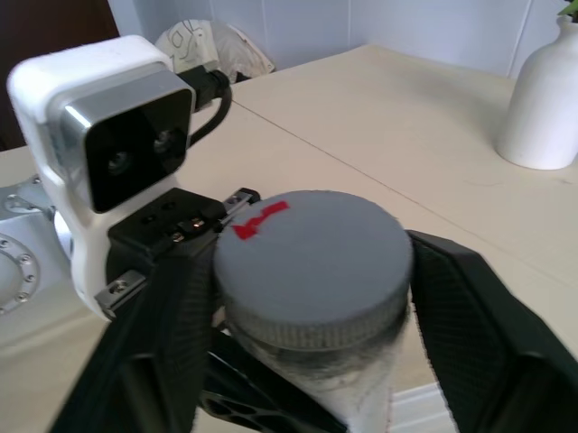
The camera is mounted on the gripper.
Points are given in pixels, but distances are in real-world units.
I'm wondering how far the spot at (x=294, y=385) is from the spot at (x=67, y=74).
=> ~10.3 cm
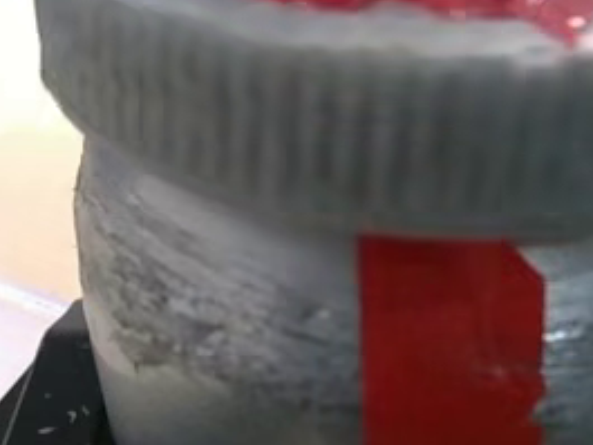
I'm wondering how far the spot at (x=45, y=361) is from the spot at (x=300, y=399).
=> ~2.7 cm
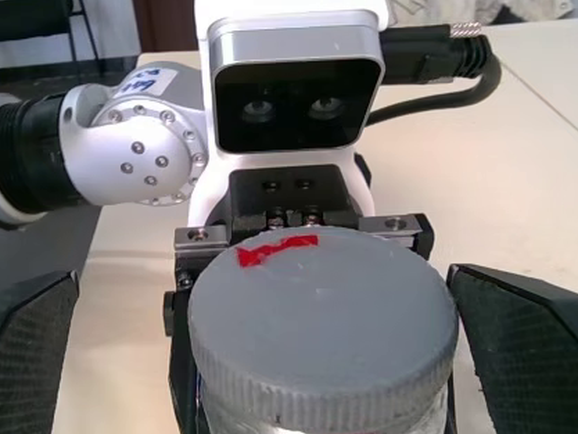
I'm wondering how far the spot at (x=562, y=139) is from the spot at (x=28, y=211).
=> ~42.1 cm
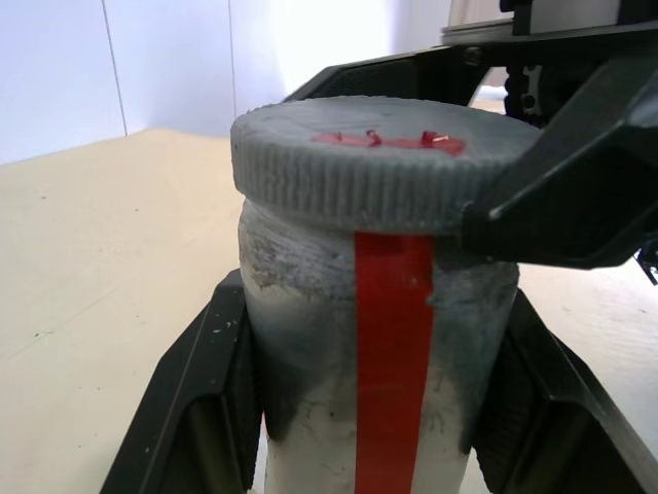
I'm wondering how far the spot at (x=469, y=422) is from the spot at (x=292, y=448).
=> ~3.1 cm
